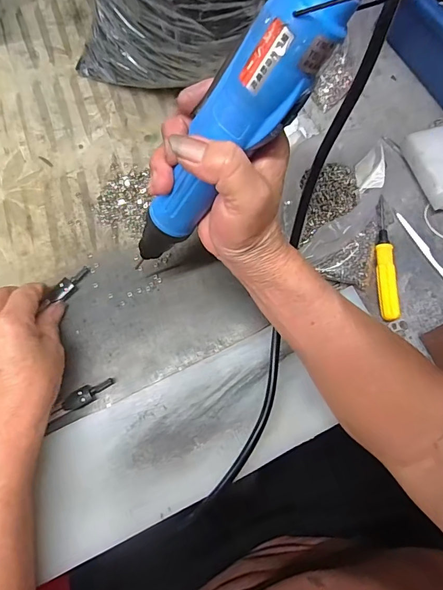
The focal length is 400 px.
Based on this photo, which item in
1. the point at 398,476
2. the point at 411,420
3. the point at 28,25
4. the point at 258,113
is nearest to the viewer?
the point at 258,113

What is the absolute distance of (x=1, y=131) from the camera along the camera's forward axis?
40.4 centimetres

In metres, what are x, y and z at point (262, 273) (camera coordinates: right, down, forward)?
(0.026, -0.014, 0.250)

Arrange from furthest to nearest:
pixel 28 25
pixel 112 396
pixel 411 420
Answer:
pixel 28 25 → pixel 112 396 → pixel 411 420

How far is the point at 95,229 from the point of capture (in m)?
0.377

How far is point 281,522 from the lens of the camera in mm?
426

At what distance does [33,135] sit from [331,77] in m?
0.311

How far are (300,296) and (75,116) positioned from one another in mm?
316

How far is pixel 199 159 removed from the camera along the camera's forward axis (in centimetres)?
19.6

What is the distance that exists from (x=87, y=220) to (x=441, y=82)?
1.233ft

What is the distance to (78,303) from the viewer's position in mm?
358

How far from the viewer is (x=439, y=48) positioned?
35.2cm

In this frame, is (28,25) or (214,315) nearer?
(214,315)

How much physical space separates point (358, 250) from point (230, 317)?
5.05 inches

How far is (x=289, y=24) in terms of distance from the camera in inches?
6.01

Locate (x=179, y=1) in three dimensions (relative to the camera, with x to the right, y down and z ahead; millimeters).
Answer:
(-30, -208, 268)

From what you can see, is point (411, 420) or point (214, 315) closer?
point (411, 420)

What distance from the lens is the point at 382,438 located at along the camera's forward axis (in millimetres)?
280

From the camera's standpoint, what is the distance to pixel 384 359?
25.7 cm

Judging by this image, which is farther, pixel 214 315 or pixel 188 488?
pixel 214 315

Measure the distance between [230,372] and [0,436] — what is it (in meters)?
0.167

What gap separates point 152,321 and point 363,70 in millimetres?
250

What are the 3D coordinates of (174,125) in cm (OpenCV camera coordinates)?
(-2.7, -9.8, 22.4)
